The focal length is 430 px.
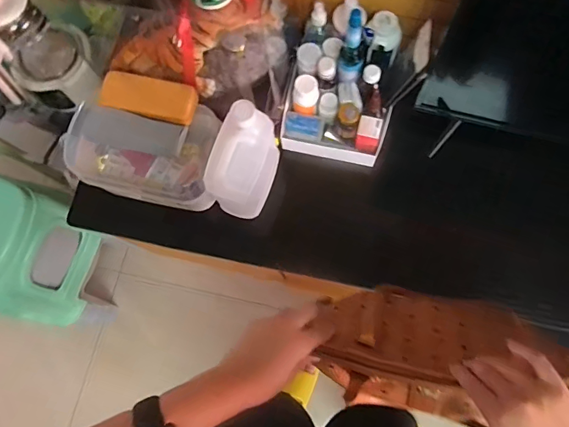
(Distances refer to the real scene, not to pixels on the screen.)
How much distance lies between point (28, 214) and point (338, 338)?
76.3cm

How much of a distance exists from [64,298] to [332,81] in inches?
32.65

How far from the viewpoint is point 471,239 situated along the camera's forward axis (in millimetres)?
1185

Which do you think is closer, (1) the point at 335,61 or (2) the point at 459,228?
(1) the point at 335,61

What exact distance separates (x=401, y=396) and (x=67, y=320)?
3.018ft

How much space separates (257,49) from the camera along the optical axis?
2.641 feet

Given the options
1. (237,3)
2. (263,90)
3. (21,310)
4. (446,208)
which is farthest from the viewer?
(446,208)

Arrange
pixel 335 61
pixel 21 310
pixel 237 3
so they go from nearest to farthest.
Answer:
pixel 237 3 < pixel 335 61 < pixel 21 310

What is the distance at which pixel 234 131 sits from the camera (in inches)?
26.86

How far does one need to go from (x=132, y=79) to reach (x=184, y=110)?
0.323 feet

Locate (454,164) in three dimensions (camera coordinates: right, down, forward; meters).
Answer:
(0.486, -0.138, 1.172)

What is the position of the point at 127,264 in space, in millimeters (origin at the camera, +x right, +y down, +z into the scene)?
(-484, 162, 1376)

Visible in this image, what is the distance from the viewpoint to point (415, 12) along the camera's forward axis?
804mm

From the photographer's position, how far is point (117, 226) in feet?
3.21

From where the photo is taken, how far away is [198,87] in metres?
0.85

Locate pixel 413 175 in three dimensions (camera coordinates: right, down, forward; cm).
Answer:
(38.2, -11.2, 122.5)

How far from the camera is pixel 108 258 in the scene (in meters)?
1.35

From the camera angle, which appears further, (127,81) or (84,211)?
(84,211)

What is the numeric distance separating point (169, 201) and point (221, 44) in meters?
0.30

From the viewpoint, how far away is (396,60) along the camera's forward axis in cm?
87.4

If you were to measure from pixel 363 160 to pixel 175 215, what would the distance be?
470 mm

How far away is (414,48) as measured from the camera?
2.490 ft

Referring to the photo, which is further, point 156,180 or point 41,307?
point 41,307
